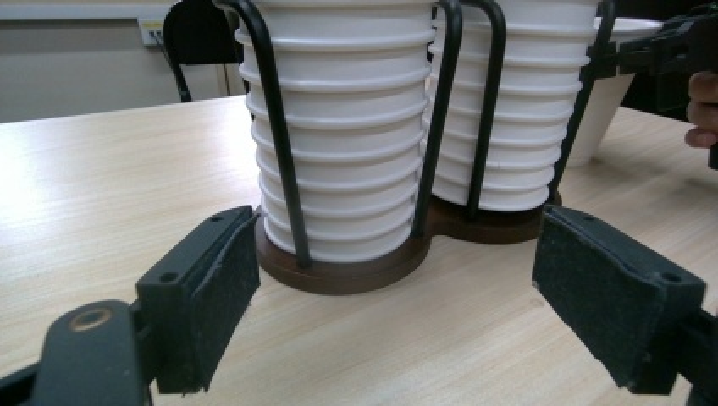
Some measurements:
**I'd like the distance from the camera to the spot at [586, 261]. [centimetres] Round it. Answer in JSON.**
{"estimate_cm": 8}

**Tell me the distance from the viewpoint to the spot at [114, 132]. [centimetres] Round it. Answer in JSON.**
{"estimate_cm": 37}

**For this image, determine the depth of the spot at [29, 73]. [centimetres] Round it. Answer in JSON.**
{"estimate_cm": 119}

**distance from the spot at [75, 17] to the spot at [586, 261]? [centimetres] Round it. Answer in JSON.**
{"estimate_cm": 159}

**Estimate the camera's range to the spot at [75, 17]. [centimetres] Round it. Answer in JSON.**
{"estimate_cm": 118}

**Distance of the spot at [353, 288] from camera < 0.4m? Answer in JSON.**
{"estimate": true}

